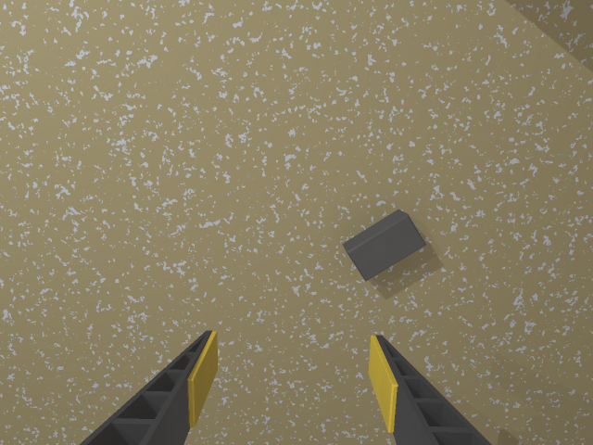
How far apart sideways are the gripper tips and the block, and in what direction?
6.5 cm to the right or so.
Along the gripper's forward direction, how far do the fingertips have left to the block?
The block is 11.1 cm ahead.
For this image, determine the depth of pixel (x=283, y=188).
That's 26.5 cm.
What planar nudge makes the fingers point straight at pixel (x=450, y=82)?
11.6 cm to the right and 13.9 cm up to line up with pixel (x=450, y=82).
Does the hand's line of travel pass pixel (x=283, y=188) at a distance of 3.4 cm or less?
nope
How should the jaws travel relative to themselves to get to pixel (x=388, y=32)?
6.8 cm to the right, 17.2 cm up and 13.5 cm forward to get there.
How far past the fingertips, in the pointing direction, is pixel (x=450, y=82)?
13.5 cm in the pointing direction.
